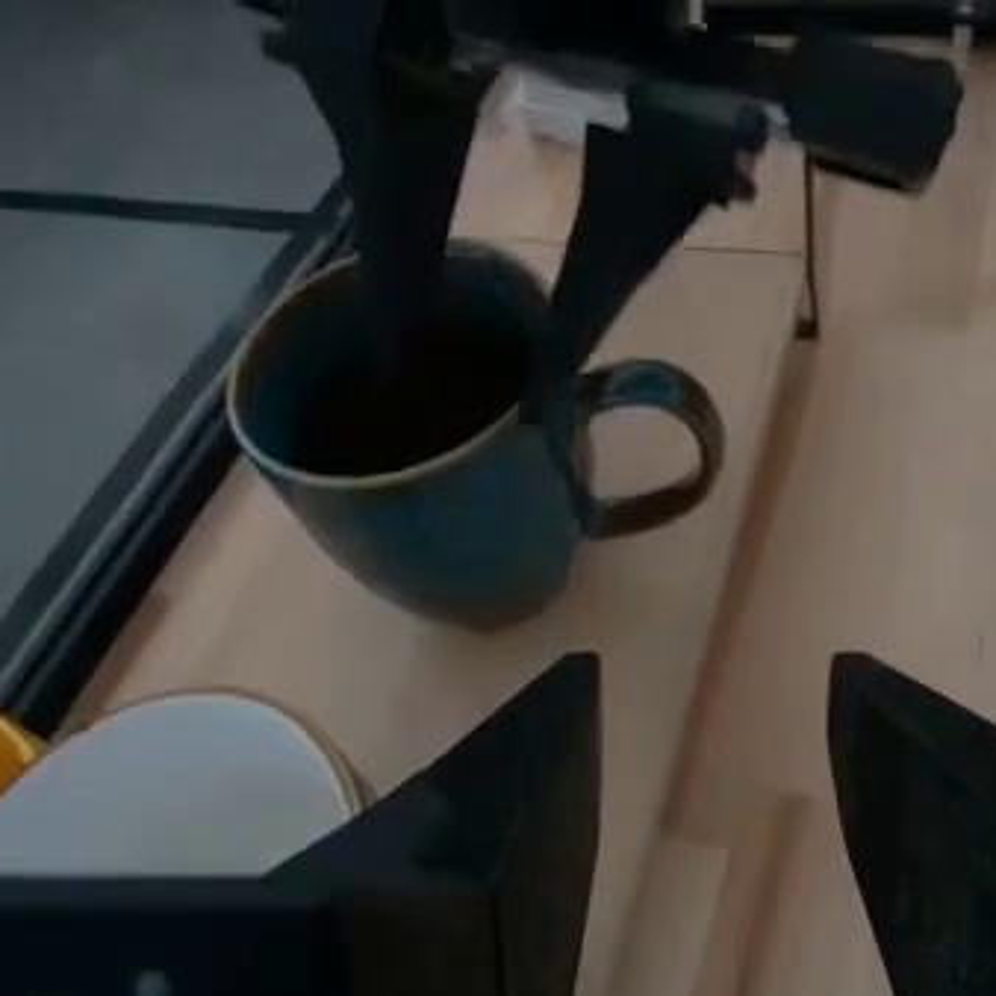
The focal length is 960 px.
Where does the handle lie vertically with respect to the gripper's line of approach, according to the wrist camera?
0.5 centimeters up
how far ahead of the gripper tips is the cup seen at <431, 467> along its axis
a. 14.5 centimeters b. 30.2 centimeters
a
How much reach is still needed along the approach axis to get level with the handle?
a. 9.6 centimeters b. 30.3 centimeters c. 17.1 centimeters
c
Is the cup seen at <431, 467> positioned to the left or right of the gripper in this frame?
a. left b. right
a
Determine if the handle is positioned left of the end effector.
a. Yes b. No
a
